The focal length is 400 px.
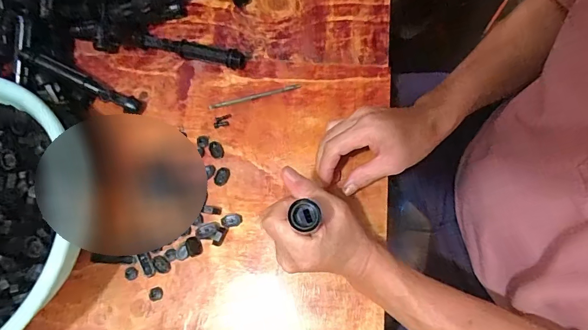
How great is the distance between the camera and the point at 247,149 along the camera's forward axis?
1.573 feet

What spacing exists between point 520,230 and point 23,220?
490mm

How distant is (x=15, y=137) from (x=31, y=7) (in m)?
0.162

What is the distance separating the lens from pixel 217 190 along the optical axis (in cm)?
46.5

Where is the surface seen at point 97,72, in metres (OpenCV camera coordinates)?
(-0.256, -0.121, 0.521)

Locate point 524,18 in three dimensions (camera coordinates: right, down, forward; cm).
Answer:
(24.5, -15.6, 42.4)

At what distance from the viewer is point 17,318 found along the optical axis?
353 millimetres

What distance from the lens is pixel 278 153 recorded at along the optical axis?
0.476 meters

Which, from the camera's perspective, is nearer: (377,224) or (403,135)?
(403,135)

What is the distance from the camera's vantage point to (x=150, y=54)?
520 millimetres

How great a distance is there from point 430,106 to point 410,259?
73.4 cm

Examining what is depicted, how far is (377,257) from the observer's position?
0.381 meters

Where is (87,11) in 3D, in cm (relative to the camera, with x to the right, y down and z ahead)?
(-25.5, -19.0, 49.3)

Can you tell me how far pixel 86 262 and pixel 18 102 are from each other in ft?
0.611

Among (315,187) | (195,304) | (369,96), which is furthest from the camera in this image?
(369,96)

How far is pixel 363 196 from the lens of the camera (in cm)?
46.1

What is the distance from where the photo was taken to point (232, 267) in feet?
1.468

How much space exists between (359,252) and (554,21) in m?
0.305

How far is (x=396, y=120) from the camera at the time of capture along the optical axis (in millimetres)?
401

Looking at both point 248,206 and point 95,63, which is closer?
point 248,206

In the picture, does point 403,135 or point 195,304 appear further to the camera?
point 195,304

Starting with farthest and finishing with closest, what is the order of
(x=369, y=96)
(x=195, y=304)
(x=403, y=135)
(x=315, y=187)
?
(x=369, y=96)
(x=195, y=304)
(x=403, y=135)
(x=315, y=187)

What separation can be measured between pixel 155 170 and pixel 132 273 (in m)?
0.120
